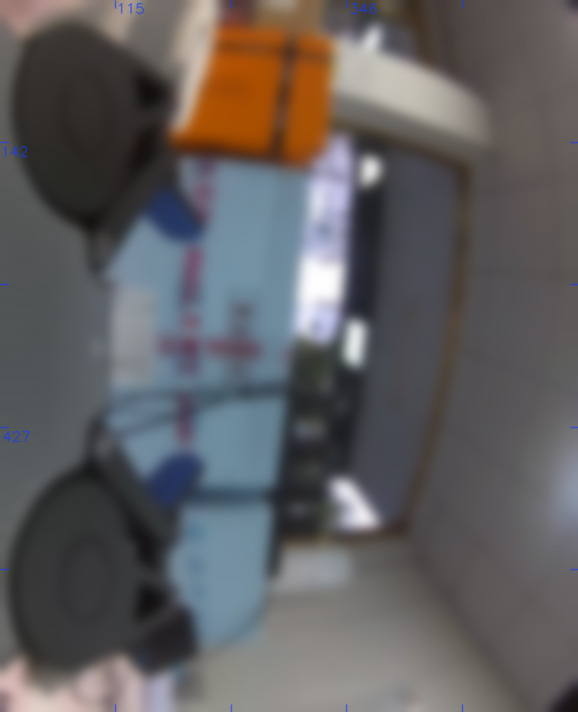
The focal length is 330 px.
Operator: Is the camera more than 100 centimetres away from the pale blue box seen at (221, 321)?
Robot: No.
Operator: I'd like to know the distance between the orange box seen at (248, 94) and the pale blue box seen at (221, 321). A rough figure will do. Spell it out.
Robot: Thirty-one centimetres.
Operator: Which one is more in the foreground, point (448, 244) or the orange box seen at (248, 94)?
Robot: The orange box seen at (248, 94).
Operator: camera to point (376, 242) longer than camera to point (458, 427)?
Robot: Yes.
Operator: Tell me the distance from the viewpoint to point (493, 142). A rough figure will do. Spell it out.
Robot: One hundred seventy-three centimetres.
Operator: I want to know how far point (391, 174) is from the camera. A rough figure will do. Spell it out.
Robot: Three hundred thirty-nine centimetres.
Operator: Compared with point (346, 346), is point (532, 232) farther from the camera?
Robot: No.
